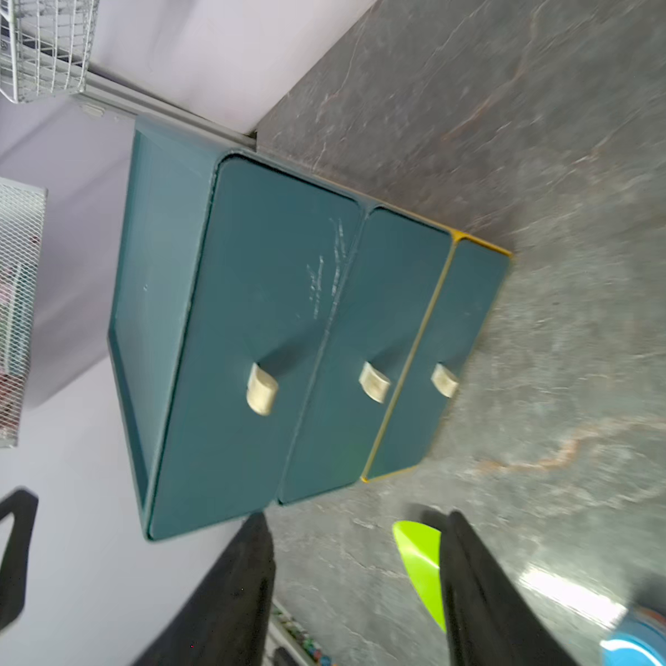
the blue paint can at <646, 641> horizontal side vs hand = right
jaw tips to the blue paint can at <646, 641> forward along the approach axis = 4.1 centimetres
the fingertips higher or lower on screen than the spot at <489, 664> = higher
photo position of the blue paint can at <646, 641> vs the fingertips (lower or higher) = lower
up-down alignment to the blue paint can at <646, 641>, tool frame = down by 13.1 centimetres
